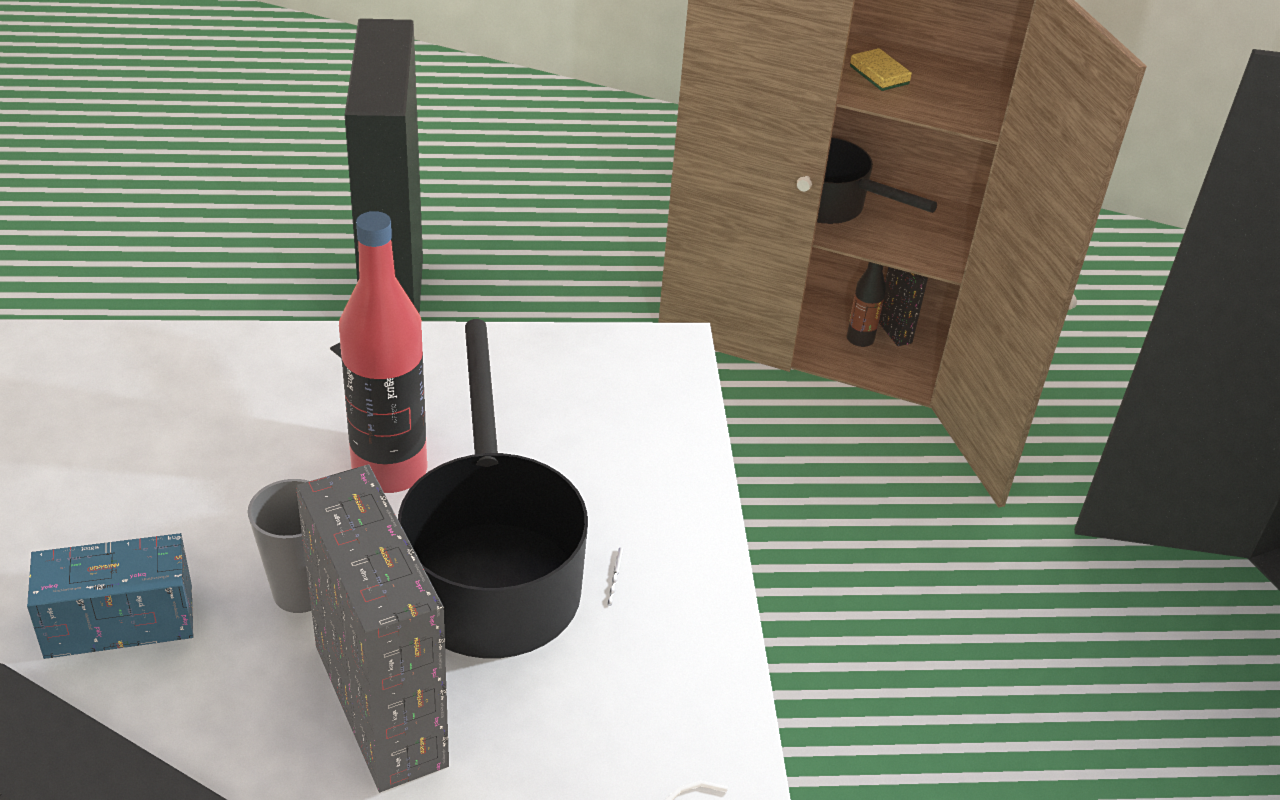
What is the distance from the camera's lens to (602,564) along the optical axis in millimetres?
1434

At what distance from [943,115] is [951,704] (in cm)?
103.0

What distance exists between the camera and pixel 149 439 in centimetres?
152.1

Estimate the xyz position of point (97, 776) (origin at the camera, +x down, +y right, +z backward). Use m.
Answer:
(0.305, -0.439, -1.211)

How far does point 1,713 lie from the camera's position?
1250mm

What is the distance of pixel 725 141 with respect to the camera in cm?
278.6

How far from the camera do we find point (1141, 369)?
8.226 ft

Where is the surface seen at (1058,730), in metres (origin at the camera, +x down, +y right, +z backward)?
(0.539, 0.683, -2.441)

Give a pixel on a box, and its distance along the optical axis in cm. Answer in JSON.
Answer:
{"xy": [110, 595], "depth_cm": 127.6}

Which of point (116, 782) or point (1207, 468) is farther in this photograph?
point (1207, 468)

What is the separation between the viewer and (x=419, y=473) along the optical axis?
1.49 meters

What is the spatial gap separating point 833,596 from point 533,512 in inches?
50.80

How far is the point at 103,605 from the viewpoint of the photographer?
50.47 inches

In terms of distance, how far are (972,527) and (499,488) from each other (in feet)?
5.09

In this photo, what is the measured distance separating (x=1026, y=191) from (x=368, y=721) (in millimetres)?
1732

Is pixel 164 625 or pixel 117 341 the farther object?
pixel 117 341

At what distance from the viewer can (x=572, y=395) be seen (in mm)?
1613

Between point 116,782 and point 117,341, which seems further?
point 117,341
